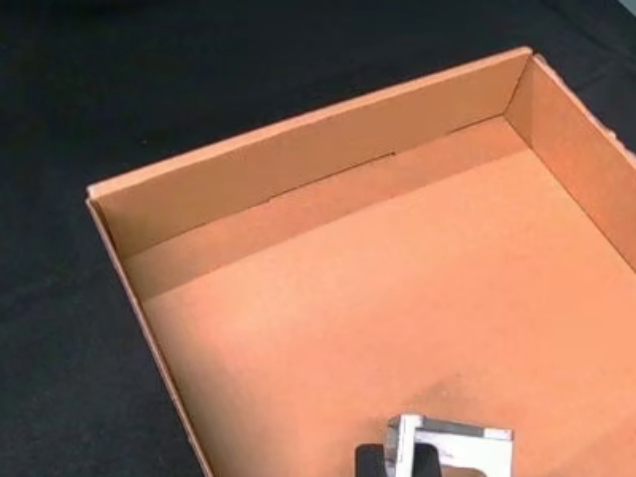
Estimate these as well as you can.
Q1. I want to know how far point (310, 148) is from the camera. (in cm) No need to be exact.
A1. Depth: 26 cm.

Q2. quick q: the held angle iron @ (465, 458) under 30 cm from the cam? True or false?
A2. True

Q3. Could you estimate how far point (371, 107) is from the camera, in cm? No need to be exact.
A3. Approximately 26 cm.

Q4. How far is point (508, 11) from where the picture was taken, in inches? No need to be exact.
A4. Close to 14 in.

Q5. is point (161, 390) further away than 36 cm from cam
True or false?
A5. False

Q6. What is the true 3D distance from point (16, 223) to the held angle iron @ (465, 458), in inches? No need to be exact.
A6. It's about 8 in.

